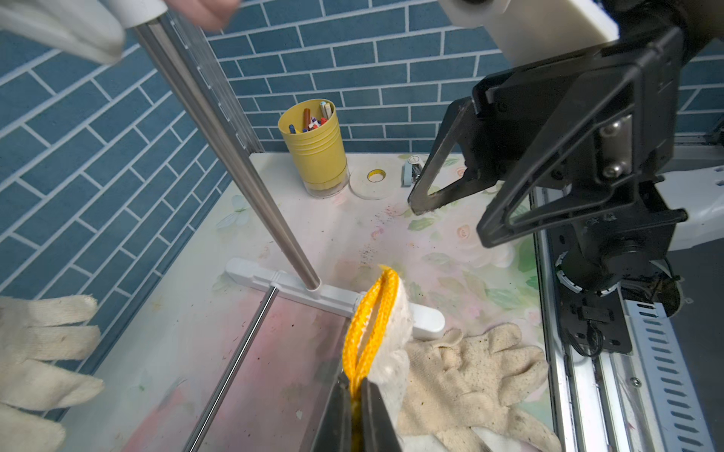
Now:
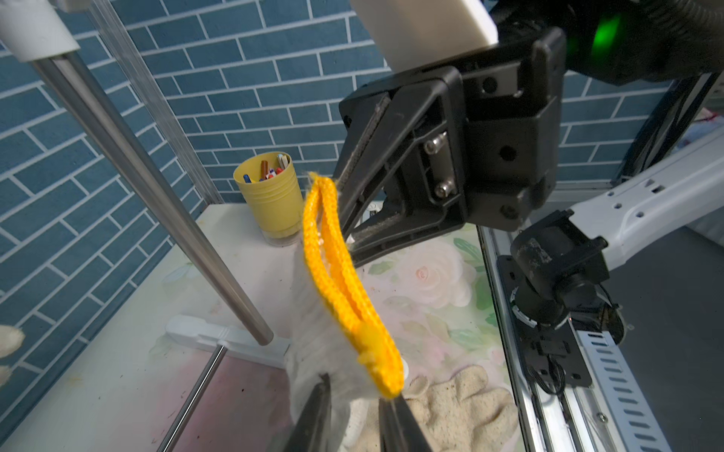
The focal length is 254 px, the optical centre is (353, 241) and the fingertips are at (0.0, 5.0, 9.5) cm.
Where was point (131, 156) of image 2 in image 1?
[211, 116]
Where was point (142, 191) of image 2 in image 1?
[217, 150]
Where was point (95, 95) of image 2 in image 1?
[181, 55]
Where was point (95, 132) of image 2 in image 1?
[182, 93]
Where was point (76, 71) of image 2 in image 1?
[166, 33]
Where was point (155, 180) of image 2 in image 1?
[227, 138]
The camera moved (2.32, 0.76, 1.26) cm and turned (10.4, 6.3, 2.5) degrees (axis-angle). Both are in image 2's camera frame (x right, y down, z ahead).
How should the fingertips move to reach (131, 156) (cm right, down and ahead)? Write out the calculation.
In image 1: (211, 116)
Lens distortion: small
With the camera's turn undone = (211, 116) rotated by (-10.4, -6.3, -2.5) degrees = (179, 169)
Shift in x = 179 - 131 = 48 px
Pixels from centre = 179 - 353 = -174 px
Depth = (focal length * move right - pixels from centre * move ahead) / shift = (254 * 2.32 - (-174) * 1.26) / 48 = (589.28 - (-219.24)) / 48 = 808.52 / 48 = 16.8 cm
Right of the camera ~ -14.7 cm
Down from the camera ~ -5.4 cm
From the fingertips = (right, down, depth) - fingertips = (-14.7, -5.4, 16.8) - (0.0, 5.0, 9.5) = (-14.7, -10.4, 7.3) cm
If I closed now, would that point be between the fingertips? no
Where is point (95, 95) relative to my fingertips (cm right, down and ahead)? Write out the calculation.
In image 1: (181, 55)
Lens distortion: small
With the camera's turn undone = (181, 55) rotated by (-10.4, -6.3, -2.5) degrees = (152, 114)
Shift in x = 152 - 95 = 57 px
Pixels from centre = 152 - 353 = -201 px
Depth = (focal length * move right - pixels from centre * move ahead) / shift = (254 * 2.32 - (-201) * 1.26) / 57 = (589.28 - (-253.26)) / 57 = 842.54 / 57 = 14.8 cm
Right of the camera ~ -15.0 cm
Down from the camera ~ -8.1 cm
From the fingertips = (right, down, depth) - fingertips = (-15.0, -8.1, 14.8) - (0.0, 5.0, 9.5) = (-15.0, -13.1, 5.3) cm
If I closed now, would that point be between the fingertips? no
